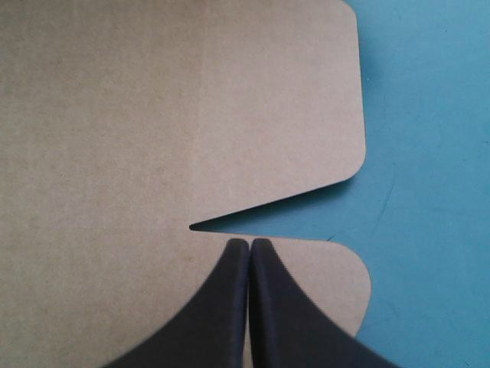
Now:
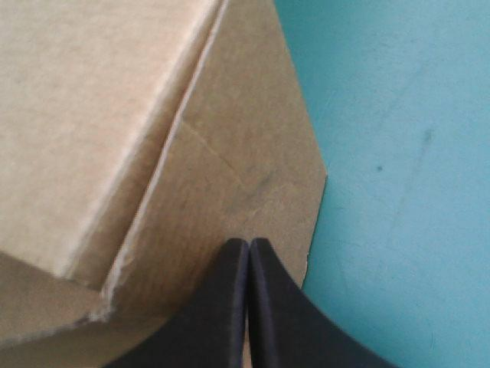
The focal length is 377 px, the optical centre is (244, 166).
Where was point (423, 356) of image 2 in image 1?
[401, 28]
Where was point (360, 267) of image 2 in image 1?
out of view
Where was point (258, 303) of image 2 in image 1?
on the gripper
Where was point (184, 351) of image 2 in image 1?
on the gripper
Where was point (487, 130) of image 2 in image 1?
out of view
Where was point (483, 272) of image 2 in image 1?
out of view
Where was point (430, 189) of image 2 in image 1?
out of view
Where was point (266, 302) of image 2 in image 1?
on the gripper
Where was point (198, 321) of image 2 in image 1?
on the gripper
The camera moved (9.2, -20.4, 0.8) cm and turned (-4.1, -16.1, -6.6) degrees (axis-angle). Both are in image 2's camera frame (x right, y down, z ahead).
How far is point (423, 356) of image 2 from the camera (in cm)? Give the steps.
In image 1: (401, 28)
Lens distortion: small
With the camera's turn undone = (401, 28) rotated by (4.1, 16.1, 6.6) degrees = (576, -4)
Disparity in y = -4 - 356 = -360 px
Pixels from centre = -4 - 166 = -170 px
Depth = (focal length * move down - pixels from centre * move ahead) / disparity = (377 * (-20.4) - (-170) * 0.8) / (-360) = (-7690.8 - (-136)) / (-360) = -7554.8 / (-360) = 21.0 cm
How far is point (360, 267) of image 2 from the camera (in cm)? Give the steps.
In image 1: out of view, so can't triangulate
Depth by eye ≈ 23.7 cm
